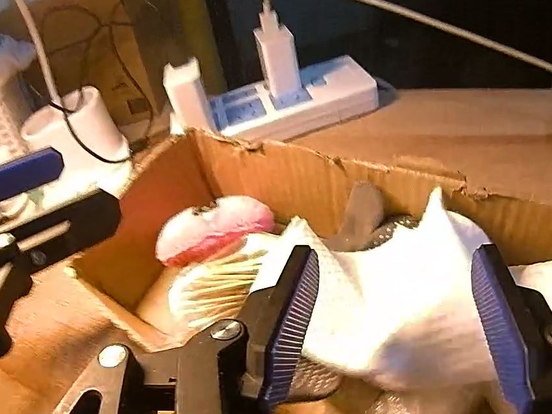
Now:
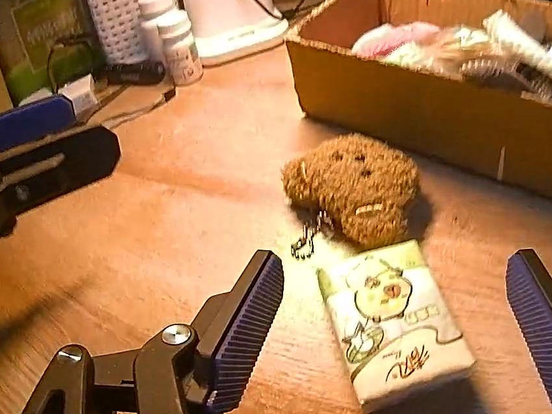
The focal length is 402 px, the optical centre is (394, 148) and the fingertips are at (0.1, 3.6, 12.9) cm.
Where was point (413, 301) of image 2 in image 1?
out of view
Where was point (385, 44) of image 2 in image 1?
[184, 245]
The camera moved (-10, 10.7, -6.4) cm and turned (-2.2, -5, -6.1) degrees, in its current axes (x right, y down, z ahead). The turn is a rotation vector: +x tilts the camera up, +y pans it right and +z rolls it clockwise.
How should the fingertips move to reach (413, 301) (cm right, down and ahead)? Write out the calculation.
Same point in image 1: out of view, so can't triangulate
Depth by eye ≈ 15.0 cm
Right of the camera ≈ 0.7 cm
Down from the camera ≈ 6.0 cm
Offset = (right, down, depth) - fingertips = (0.7, 6.0, 15.0) - (0.1, 3.6, 12.9) = (0.6, 2.4, 2.1) cm
Between the fingers? no
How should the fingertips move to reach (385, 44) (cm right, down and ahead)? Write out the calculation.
Same point in image 1: (184, 245)
Lens distortion: too large to triangulate
Depth by eye ≈ 27.8 cm
Right of the camera ≈ -0.6 cm
Down from the camera ≈ -7.4 cm
Offset = (right, down, depth) - fingertips = (-0.6, -7.4, 27.8) - (0.1, 3.6, 12.9) = (-0.7, -11.0, 14.9) cm
Between the fingers? no
